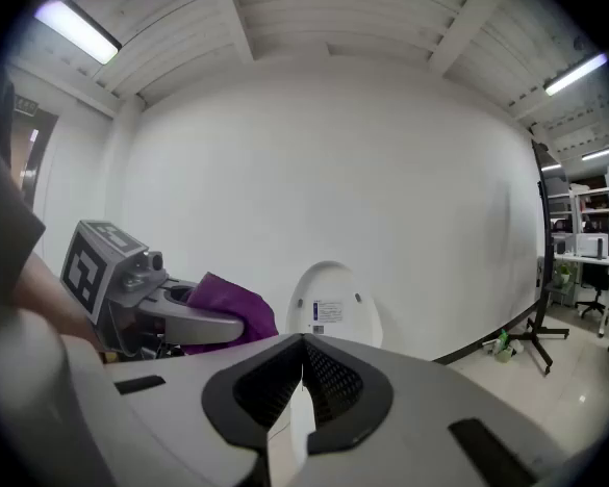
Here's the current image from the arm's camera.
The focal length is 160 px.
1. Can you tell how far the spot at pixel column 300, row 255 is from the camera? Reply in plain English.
The range from the camera to the spot at pixel column 300, row 255 is 32.4 inches.
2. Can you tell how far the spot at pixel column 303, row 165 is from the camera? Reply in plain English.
The range from the camera to the spot at pixel column 303, row 165 is 33.4 inches.
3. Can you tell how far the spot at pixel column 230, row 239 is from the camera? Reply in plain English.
The range from the camera to the spot at pixel column 230, row 239 is 32.0 inches.
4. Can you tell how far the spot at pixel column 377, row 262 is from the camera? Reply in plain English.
The range from the camera to the spot at pixel column 377, row 262 is 33.3 inches.
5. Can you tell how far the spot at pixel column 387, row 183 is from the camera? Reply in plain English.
The range from the camera to the spot at pixel column 387, row 183 is 33.5 inches.
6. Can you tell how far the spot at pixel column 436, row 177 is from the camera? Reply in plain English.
The range from the camera to the spot at pixel column 436, row 177 is 33.4 inches.
